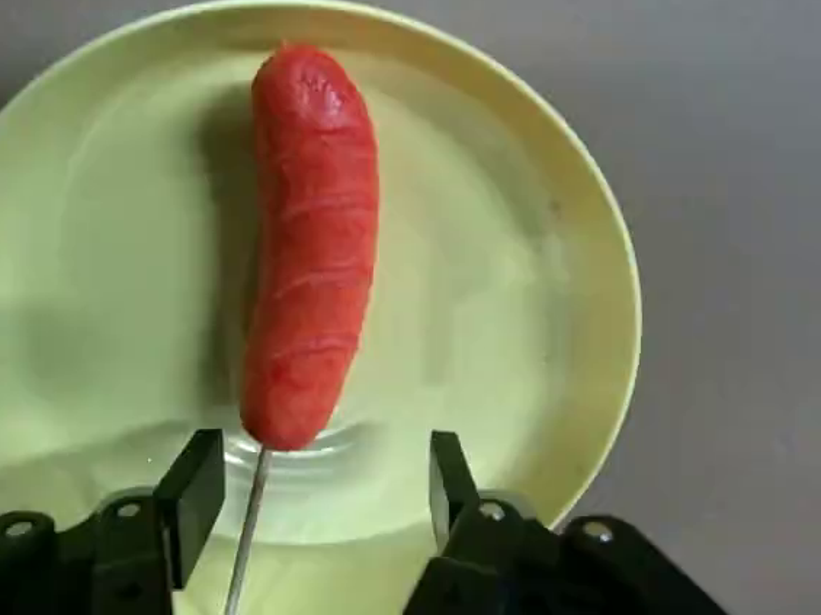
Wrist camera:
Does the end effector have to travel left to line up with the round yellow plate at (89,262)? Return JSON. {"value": true}
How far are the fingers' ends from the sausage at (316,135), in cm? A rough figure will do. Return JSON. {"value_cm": 9}
